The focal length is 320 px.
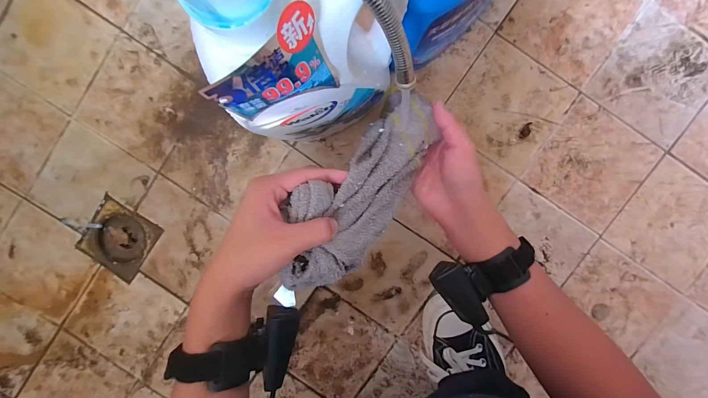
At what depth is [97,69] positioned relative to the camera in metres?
0.465

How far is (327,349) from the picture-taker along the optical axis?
0.496m

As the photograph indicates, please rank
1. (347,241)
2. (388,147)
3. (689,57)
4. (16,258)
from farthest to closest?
(16,258) → (689,57) → (388,147) → (347,241)

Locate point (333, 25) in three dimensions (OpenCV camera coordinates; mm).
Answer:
(-13, -115, 210)

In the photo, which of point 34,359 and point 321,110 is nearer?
point 321,110

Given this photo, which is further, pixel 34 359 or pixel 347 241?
pixel 34 359

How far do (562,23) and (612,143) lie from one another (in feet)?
0.604

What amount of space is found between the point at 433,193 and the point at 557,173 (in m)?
0.240

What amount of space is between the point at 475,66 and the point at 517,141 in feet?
0.405

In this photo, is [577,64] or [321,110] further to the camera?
[577,64]

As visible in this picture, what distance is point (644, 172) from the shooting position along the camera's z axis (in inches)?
17.92

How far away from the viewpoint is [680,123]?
0.448 meters

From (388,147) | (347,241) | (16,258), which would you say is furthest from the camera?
(16,258)

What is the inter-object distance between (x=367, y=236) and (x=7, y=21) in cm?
60.5

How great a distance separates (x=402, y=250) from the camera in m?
0.482

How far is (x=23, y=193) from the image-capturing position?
478mm

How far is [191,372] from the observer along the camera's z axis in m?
0.241

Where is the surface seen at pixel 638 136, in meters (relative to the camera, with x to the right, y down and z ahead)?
(0.406, -0.089, 0.452)

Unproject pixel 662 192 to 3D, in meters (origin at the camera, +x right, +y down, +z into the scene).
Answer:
(0.445, -0.010, 0.456)

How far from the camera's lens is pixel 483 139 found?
46.0 cm

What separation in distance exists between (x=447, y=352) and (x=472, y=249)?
17.9 centimetres

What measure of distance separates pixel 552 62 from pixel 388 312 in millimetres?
436

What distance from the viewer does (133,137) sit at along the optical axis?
18.72 inches
